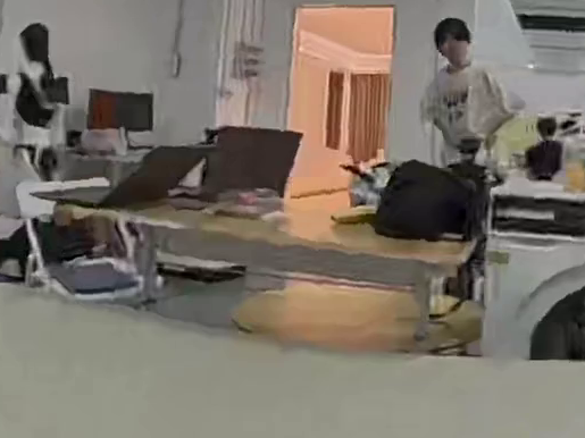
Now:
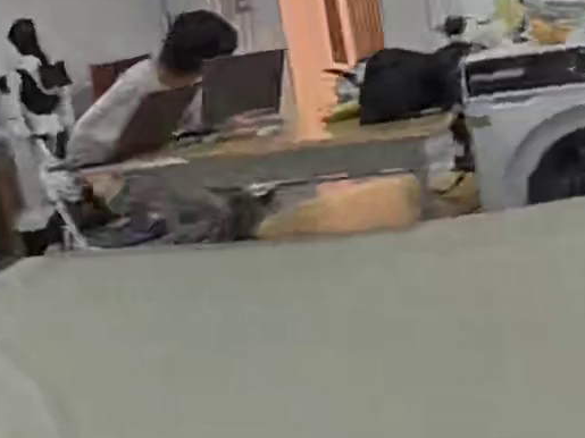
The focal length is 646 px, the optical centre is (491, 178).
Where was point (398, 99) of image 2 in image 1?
[419, 218]
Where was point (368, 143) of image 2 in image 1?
[378, 256]
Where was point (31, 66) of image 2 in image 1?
[34, 73]
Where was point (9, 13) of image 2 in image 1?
[26, 14]
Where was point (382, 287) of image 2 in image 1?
[392, 431]
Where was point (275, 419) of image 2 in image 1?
out of view
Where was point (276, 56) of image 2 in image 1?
[293, 139]
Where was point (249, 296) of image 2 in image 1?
[237, 406]
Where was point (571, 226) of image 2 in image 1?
out of view
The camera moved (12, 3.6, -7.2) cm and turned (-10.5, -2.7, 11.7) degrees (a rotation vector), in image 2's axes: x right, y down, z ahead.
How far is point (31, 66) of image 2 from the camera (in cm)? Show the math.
Same point in image 1: (34, 73)
Lens distortion: too large to triangulate
Depth by eye ≈ 328.6 cm
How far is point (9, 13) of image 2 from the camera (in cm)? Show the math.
Same point in image 1: (26, 14)
Lens distortion: too large to triangulate
Depth by eye ≈ 417.8 cm
